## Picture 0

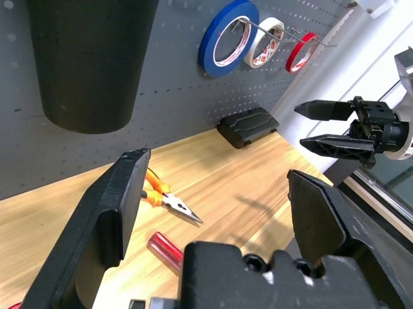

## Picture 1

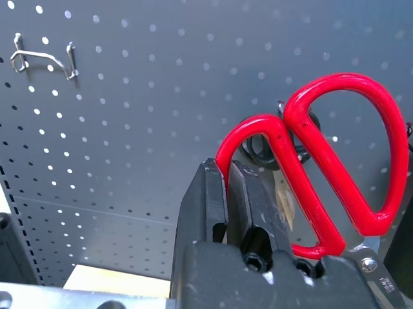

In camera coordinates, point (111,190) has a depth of 0.310 metres.
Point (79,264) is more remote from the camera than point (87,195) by 0.085 metres.
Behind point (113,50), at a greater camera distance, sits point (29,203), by 0.121 metres.
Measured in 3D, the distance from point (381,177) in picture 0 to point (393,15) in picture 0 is 1.525 metres.
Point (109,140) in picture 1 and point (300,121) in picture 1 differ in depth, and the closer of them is point (300,121) in picture 1.
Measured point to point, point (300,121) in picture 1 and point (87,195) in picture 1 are 0.295 metres apart.
